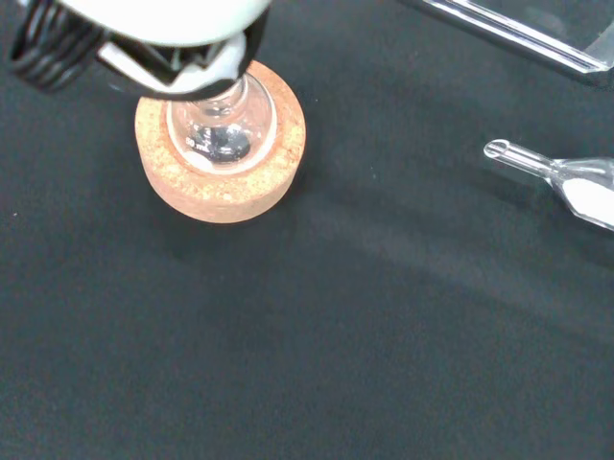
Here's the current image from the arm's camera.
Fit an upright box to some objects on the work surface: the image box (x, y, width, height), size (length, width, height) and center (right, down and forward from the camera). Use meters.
round cork stand: [135, 61, 171, 162]; [0.078, 0.065, 0.031]; [-0.039, -0.037, 0.286] m

